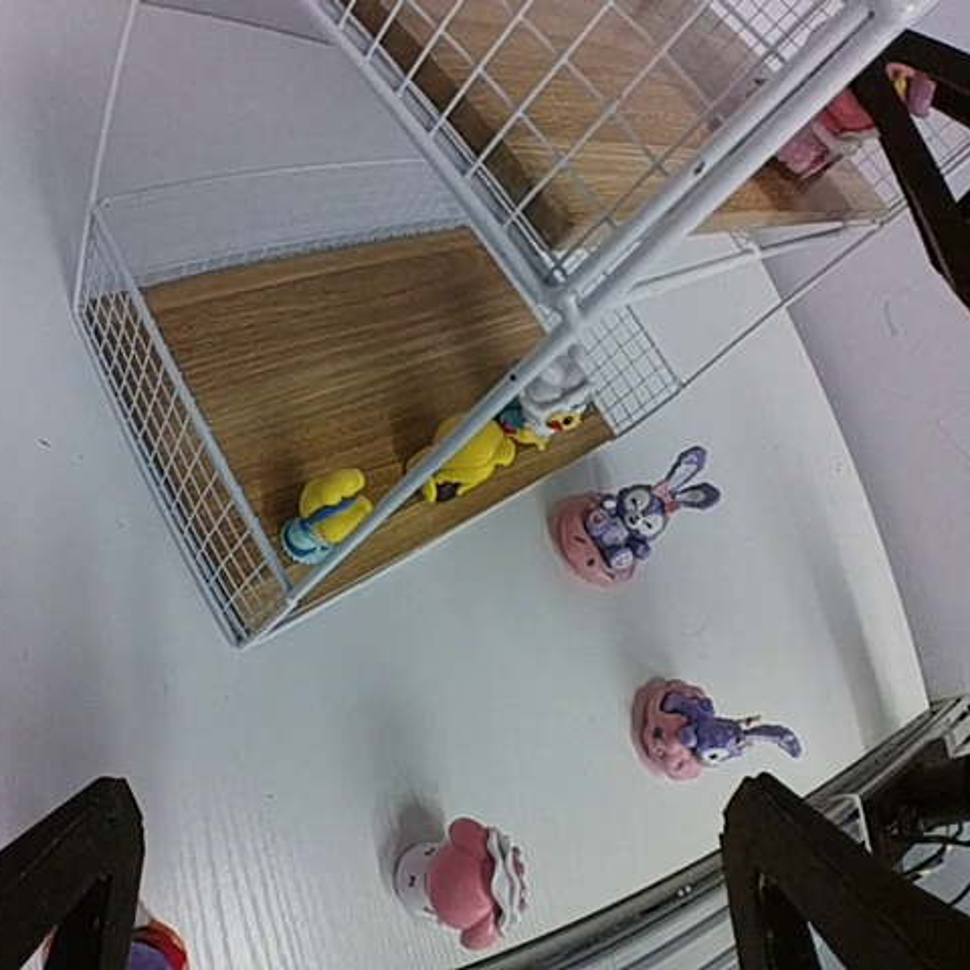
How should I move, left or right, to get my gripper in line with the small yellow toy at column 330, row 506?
left
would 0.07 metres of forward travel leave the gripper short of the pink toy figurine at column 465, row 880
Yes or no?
yes
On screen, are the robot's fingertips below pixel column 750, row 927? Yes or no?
no
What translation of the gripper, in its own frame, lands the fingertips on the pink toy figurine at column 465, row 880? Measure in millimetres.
right by 13 / down by 170 / forward by 93
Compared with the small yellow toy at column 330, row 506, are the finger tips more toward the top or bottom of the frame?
bottom
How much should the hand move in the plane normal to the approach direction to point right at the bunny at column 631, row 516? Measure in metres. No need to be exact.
right by 0.12 / down by 0.11
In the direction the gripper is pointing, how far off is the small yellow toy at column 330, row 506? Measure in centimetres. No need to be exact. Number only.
19
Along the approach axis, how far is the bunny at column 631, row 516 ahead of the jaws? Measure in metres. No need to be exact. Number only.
0.29
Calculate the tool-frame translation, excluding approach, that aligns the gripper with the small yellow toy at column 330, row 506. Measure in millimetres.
left by 44 / down by 45
